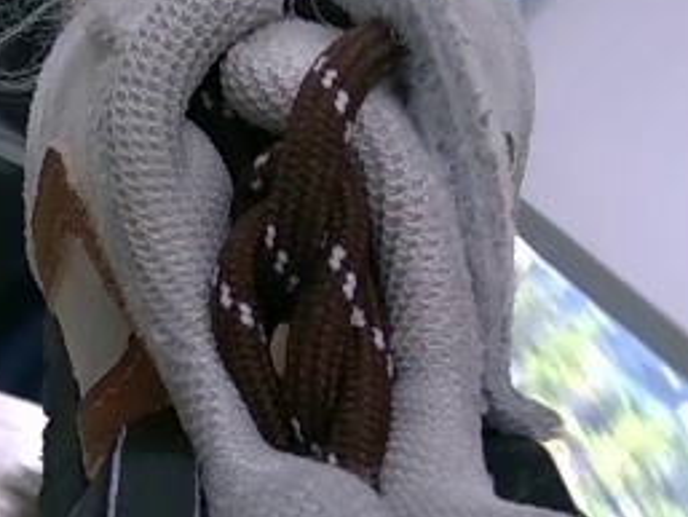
Are the camera and the spot at (153, 336) more than 5 inches apart? Answer in JSON.
=> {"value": false}
what is distance of the grey sneaker at (325, 301) to the camera
Use inches. Answer in JSON.
=> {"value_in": 2.9}
Determine the distance from the grey sneaker at (325, 301) to the spot at (129, 427). Use inches. Answer in JSON.
=> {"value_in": 0.7}
How far is the spot at (384, 464) from the spot at (349, 148) (inches)? Answer in JSON.
=> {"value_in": 1.0}
Estimate the distance from the camera to the spot at (349, 148). Use inches. Answer in JSON.
=> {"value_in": 3.2}
Give me the direct distance from the spot at (293, 507) to the spot at (271, 191). Use inches. Answer in JSON.
=> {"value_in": 1.0}
Estimate, in the real 3D scene, the distance from the spot at (504, 416) to the spot at (153, 336). Use inches. Answer in JSON.
=> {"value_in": 1.0}
What's the distance to the spot at (271, 191) from the camera position (inches)? Answer in JSON.
=> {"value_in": 3.1}
